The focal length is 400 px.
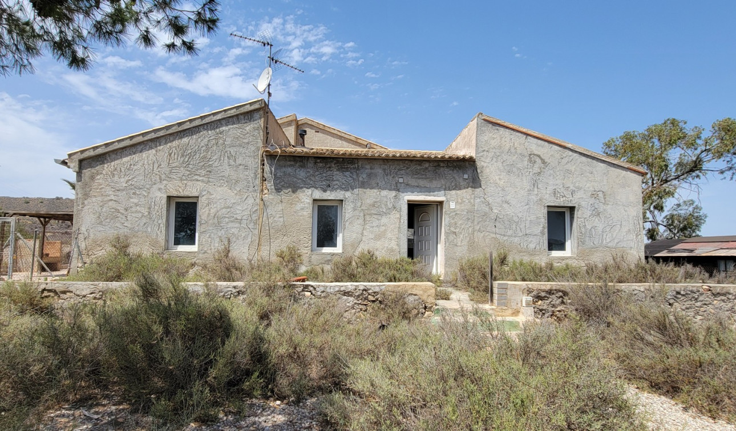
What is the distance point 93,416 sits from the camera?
3.34 metres

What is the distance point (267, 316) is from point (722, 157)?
1680 cm

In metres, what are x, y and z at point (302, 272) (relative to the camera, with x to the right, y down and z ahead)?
(-1.47, 1.26, 8.93)

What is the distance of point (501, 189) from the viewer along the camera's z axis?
980 cm

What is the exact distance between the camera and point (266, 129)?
9.55 metres

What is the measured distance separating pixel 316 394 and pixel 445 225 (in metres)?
6.37

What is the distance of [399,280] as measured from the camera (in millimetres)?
6973

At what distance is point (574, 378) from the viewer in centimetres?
270

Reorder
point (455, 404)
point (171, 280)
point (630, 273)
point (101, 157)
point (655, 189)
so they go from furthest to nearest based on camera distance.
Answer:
1. point (655, 189)
2. point (101, 157)
3. point (630, 273)
4. point (171, 280)
5. point (455, 404)

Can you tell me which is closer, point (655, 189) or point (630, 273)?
point (630, 273)

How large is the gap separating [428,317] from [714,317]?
11.8 ft

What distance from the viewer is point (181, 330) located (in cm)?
371

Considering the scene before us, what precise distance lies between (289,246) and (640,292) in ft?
22.3

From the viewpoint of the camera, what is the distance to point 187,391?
11.2 feet

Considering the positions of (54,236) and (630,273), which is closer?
(630,273)

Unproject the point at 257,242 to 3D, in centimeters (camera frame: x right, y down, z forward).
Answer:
(-253, 63, 916)

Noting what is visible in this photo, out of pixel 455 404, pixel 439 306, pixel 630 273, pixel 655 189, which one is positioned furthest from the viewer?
pixel 655 189

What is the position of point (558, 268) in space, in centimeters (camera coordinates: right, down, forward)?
(422, 117, 886)

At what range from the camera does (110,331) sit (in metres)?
3.70

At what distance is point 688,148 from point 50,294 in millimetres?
19080

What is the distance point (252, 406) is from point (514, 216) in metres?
7.85

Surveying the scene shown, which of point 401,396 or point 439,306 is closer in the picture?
point 401,396

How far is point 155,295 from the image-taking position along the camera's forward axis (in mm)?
4312
